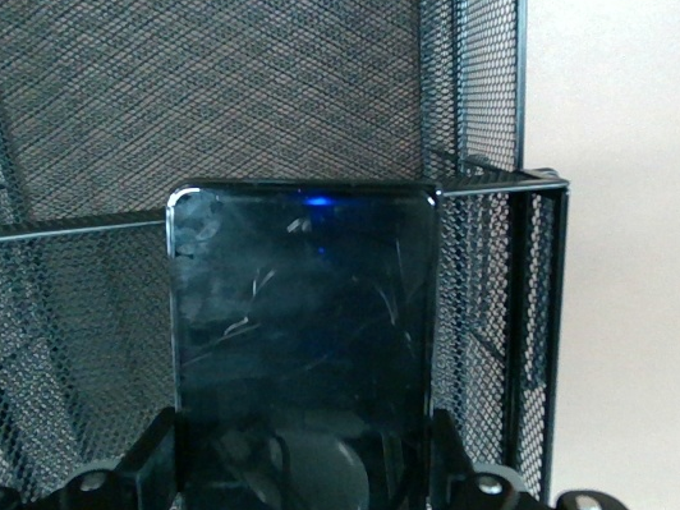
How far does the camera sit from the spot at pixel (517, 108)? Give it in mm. 179 millimeters
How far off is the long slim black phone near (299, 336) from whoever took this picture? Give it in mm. 141 millimeters
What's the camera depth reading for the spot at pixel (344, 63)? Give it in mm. 276 millimeters
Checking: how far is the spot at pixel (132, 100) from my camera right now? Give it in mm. 267 millimeters
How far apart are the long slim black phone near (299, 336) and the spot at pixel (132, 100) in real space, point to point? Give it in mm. 195 millimeters
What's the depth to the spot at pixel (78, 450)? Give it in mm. 308 millimeters
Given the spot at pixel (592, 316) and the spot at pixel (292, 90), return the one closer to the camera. the spot at pixel (292, 90)
